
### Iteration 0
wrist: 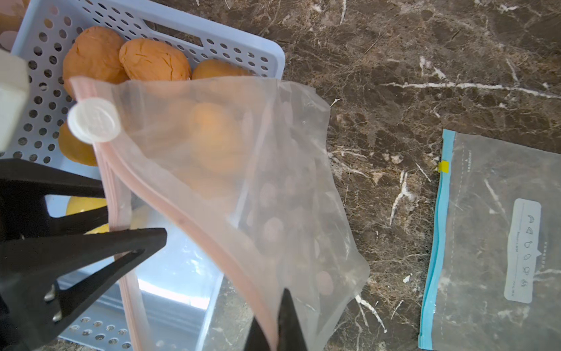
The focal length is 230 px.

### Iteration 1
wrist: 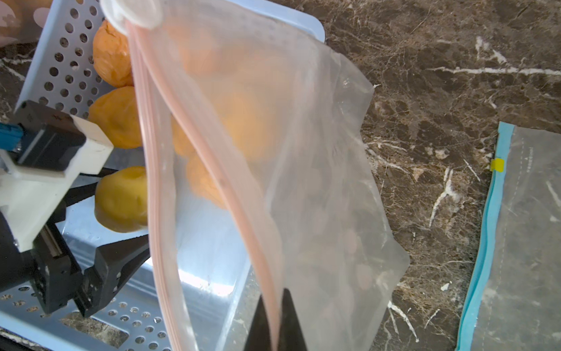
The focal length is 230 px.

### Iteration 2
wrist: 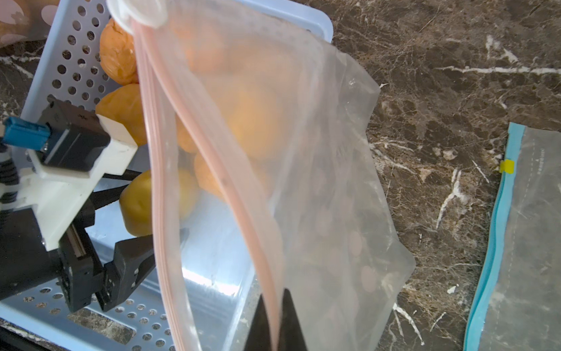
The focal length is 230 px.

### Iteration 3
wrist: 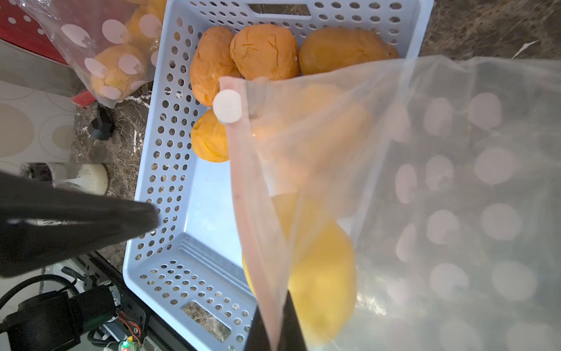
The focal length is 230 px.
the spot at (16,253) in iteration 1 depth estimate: 6.1in
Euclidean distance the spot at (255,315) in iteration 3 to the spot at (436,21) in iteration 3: 10.7in
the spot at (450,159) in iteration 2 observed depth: 10.8in
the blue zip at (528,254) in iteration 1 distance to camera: 10.6in
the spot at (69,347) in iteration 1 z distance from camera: 7.7in
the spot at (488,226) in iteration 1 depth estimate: 10.5in
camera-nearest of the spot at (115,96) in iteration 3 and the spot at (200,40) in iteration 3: The spot at (200,40) in iteration 3
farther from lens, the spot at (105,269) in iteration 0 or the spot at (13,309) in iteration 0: The spot at (105,269) in iteration 0
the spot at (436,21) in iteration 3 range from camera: 8.4in
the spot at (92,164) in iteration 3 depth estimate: 17.2in
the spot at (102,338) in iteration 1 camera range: 8.9in
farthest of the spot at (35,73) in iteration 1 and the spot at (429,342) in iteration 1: The spot at (429,342) in iteration 1
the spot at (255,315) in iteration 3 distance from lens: 3.1in
